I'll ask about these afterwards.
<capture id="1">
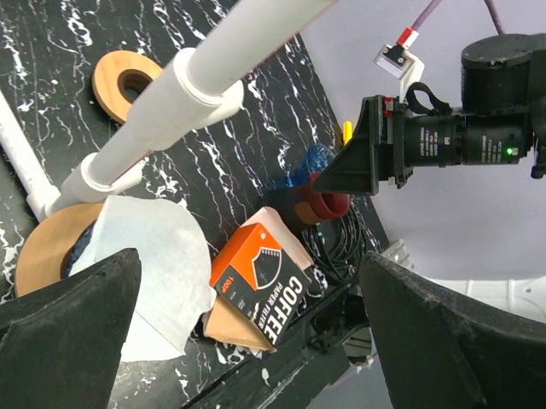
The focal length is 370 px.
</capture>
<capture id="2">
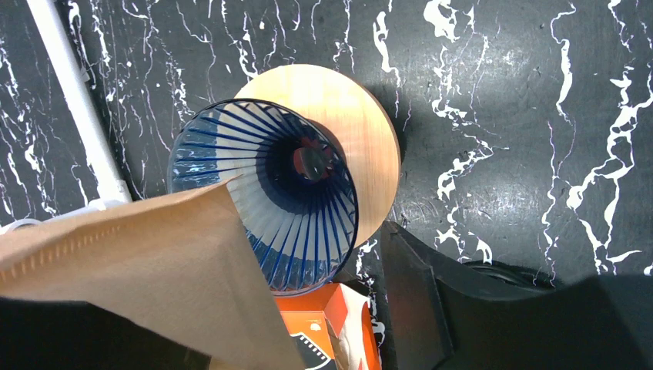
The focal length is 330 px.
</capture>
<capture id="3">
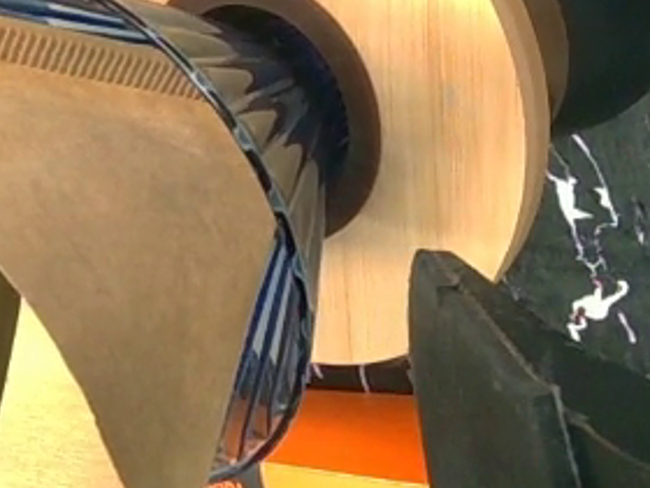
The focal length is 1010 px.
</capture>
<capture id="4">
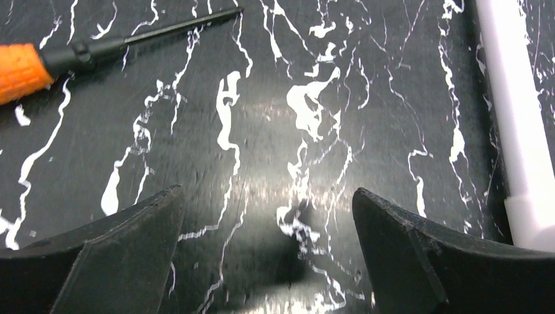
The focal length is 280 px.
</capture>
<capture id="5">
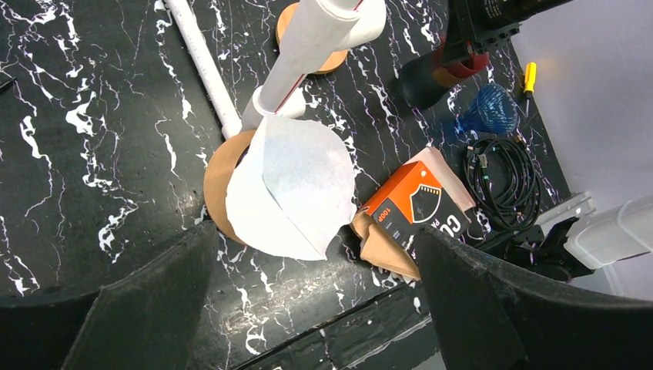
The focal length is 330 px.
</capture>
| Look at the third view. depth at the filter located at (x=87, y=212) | 13.0 centimetres. |
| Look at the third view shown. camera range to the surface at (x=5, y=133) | 13.3 centimetres. |
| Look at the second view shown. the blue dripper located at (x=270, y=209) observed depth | 21.4 centimetres. |
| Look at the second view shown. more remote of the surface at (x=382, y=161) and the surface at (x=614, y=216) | The surface at (x=614, y=216). |
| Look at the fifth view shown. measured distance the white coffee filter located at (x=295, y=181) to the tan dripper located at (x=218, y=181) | 10.4 centimetres. |
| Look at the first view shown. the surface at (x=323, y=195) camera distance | 57.1 centimetres. |
